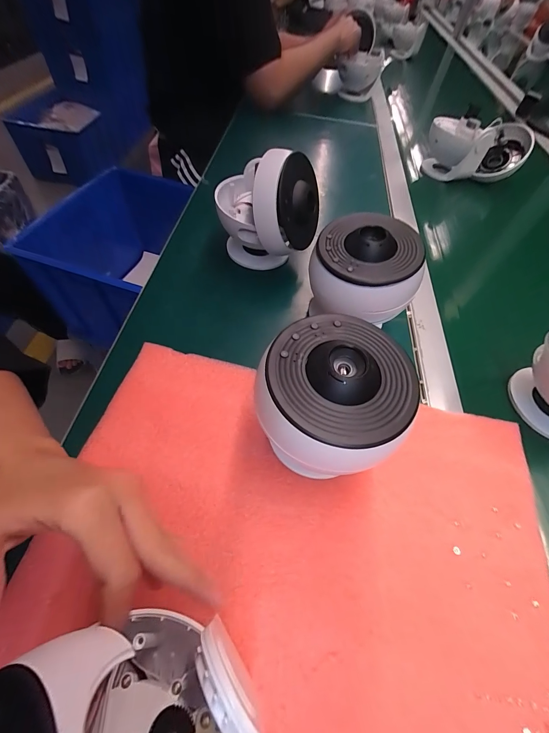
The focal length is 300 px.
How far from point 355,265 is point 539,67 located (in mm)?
1937

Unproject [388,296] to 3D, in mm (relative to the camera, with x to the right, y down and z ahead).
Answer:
(109, -66, 290)

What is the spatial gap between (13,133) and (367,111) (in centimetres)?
187.7

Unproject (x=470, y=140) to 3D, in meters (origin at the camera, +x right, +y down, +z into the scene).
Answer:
(0.362, -0.416, 0.562)

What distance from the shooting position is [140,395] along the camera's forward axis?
30.1 cm

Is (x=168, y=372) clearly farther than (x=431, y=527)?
Yes

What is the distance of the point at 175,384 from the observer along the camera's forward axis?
0.310 m

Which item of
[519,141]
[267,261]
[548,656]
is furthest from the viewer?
[519,141]

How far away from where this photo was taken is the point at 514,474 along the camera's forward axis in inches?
11.16

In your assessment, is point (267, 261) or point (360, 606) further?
point (267, 261)

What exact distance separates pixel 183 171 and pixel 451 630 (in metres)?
1.091

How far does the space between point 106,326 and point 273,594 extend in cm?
76.5

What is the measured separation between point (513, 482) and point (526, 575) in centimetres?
7.4

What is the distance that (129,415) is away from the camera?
11.36 inches

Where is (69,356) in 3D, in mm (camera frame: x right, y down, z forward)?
(-732, -37, 1089)

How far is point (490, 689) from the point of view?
201 mm

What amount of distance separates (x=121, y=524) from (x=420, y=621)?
0.220m

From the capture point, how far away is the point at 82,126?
1.702m

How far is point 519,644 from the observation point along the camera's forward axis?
8.44 inches

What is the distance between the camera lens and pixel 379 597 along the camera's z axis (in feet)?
0.736

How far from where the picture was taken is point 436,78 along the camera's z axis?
148.8cm

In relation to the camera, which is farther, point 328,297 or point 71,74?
point 71,74

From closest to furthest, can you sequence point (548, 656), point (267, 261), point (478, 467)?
1. point (548, 656)
2. point (478, 467)
3. point (267, 261)
